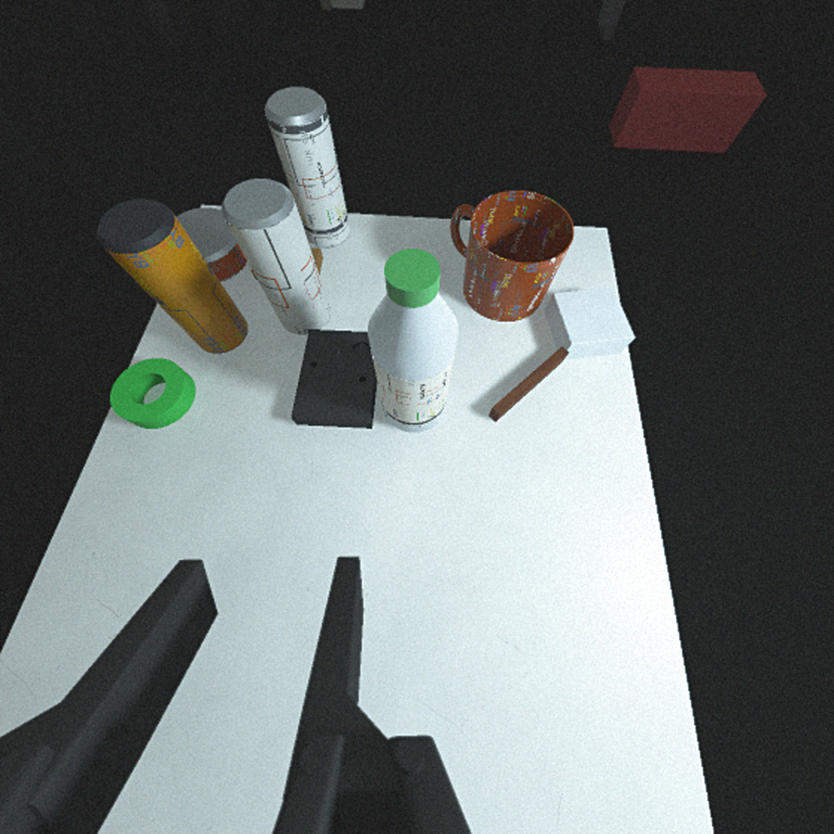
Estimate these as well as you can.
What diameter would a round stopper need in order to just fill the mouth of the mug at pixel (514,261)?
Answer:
approx. 3.6 inches
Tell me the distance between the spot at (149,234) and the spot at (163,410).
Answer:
approx. 5.8 inches
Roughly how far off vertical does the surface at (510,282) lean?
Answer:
approx. 1 degree
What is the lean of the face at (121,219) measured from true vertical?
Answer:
approx. 90 degrees
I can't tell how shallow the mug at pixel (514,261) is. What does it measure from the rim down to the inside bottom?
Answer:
approx. 3.1 inches
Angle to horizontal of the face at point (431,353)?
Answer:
approx. 64 degrees
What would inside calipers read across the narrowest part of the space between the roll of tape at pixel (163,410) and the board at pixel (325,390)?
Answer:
approx. 4.1 inches
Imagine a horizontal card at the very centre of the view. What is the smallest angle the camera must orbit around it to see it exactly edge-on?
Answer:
approx. 67 degrees
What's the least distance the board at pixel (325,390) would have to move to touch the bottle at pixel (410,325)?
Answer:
approx. 0.3 inches
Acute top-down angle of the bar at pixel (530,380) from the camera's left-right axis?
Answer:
approx. 42 degrees
